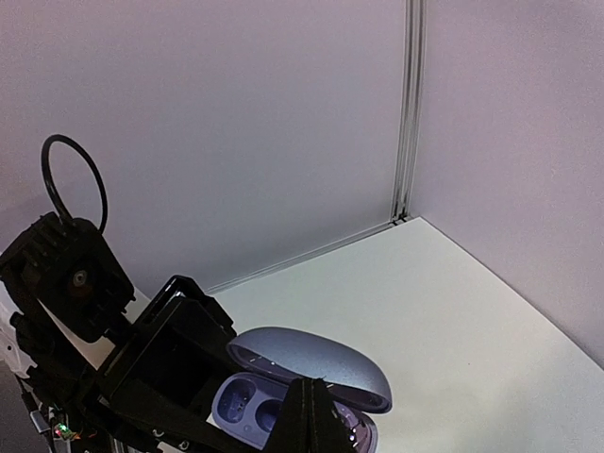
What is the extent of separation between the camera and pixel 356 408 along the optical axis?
9.7 centimetres

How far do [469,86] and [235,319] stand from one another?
23.70 inches

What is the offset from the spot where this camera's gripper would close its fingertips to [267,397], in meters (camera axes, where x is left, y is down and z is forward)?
(0.014, 0.009, 0.011)

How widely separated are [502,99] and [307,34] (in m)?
0.356

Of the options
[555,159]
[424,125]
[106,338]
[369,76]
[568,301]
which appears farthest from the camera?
[424,125]

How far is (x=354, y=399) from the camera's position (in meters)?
0.094

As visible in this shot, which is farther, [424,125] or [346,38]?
[424,125]

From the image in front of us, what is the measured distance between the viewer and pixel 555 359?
0.406 m

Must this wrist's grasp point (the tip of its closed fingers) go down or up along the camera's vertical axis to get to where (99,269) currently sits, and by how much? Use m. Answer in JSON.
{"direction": "up", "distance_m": 0.035}

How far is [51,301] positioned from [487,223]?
0.673 metres

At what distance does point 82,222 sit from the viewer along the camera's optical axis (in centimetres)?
10.5

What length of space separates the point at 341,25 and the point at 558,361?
0.707 metres

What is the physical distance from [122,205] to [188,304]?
0.418 meters

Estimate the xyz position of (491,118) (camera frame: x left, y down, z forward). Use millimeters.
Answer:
(-338, -193, 491)

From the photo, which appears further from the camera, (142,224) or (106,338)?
(142,224)

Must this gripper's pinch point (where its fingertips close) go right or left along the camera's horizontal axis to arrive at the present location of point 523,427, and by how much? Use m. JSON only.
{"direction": "right", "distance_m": 0.318}

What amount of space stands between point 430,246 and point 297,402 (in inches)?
25.99

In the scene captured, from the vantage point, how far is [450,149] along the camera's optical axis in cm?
60.9

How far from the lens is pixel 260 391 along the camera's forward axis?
0.350 ft

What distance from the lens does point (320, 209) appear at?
0.703 metres

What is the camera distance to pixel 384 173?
2.421 ft

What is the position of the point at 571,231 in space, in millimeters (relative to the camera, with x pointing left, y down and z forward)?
(-441, 10, 403)

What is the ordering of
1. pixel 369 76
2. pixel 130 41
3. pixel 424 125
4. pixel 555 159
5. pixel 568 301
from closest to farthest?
1. pixel 130 41
2. pixel 555 159
3. pixel 568 301
4. pixel 369 76
5. pixel 424 125

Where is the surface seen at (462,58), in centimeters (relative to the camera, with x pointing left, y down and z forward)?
(-29.6, -30.9, 49.3)

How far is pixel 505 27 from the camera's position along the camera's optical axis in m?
0.387

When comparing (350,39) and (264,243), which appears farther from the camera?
(264,243)

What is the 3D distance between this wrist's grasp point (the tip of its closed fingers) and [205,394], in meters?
0.107
